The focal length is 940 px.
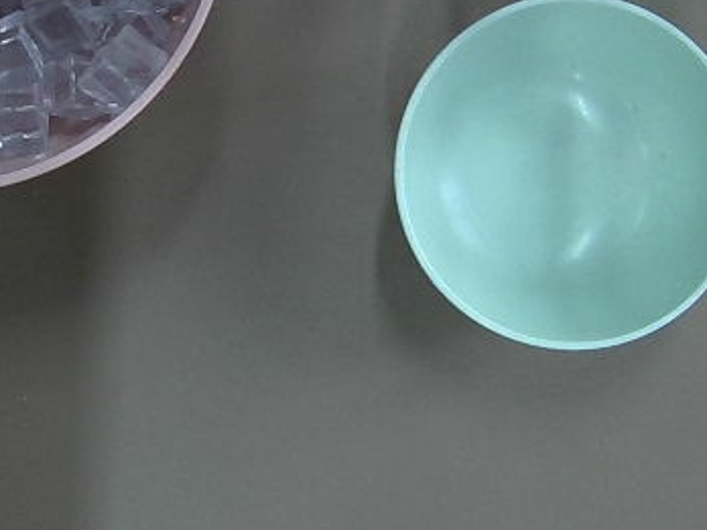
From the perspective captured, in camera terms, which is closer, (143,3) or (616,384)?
(143,3)

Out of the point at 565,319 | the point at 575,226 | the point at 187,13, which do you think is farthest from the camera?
the point at 575,226

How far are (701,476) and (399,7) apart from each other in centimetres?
24.6

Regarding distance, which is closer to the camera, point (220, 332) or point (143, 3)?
point (143, 3)

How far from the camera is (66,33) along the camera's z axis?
33.4cm

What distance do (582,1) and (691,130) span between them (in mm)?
70

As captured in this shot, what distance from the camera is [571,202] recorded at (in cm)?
41.6

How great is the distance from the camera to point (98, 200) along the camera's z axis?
0.397m

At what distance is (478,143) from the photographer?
16.12 inches

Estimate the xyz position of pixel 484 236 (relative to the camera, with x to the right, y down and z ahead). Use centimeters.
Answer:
(5.6, -1.2, 41.1)

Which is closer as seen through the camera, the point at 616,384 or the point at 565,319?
the point at 565,319

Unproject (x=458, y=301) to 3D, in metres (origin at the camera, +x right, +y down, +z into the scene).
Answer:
(0.040, 0.014, 0.367)

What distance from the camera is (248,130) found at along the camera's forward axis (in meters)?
0.405

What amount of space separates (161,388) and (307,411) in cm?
6.4

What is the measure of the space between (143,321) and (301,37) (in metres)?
0.142

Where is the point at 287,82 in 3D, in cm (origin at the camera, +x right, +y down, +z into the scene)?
(-2.9, -8.0, 40.7)

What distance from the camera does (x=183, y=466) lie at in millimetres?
404

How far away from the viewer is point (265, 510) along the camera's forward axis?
1.344ft

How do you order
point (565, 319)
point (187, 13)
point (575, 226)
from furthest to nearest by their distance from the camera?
1. point (575, 226)
2. point (565, 319)
3. point (187, 13)

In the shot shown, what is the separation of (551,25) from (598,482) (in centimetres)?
19.9

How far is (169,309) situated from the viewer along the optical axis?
1.319 ft

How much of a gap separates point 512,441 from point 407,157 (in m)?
0.140

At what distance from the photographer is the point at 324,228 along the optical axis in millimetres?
410
